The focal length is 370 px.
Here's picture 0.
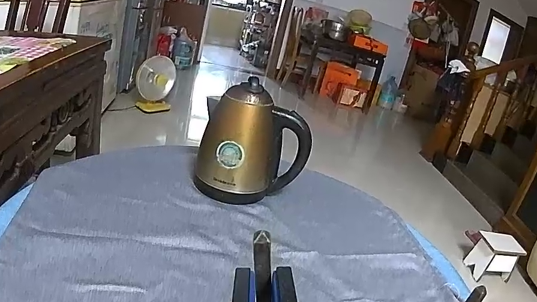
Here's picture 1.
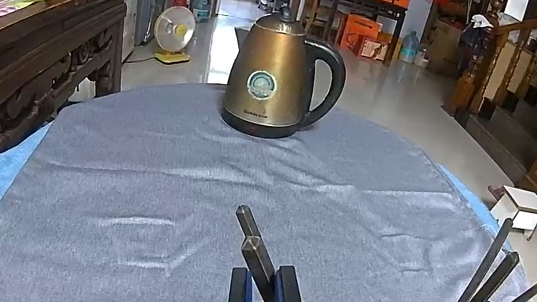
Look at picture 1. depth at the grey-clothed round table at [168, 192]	50.1 centimeters
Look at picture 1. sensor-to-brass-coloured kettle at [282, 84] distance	63.2 centimeters
